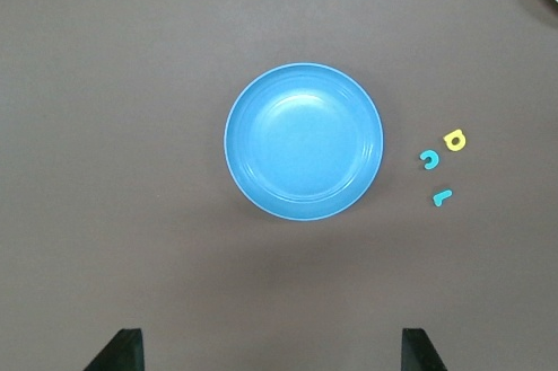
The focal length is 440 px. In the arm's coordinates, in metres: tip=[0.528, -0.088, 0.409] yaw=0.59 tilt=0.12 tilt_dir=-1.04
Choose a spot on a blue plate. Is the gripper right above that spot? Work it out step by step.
Blue plate: pixel (304, 134)
Spot straight below the gripper: (295, 155)
Error right in the picture ~ 0.011 m
Error up in the picture ~ 0.026 m
Picture right, in the arm's axes = (cos(yaw), sin(yaw)) = (cos(0.59), sin(0.59)) = (0.831, 0.556)
Picture up, in the arm's axes = (-sin(yaw), cos(yaw)) = (-0.556, 0.831)
Move = error right * picture right + error up * picture up = 0.011 * (0.831, 0.556) + 0.026 * (-0.556, 0.831) = (-0.005, 0.028) m
Target = tip + move = (0.528, -0.088) + (-0.005, 0.028) = (0.523, -0.060) m
Length of the move = sqrt((-0.005)**2 + 0.028**2) = 0.028 m
Lined up (within 0.02 m)? 0.028 >= 0.02, so no
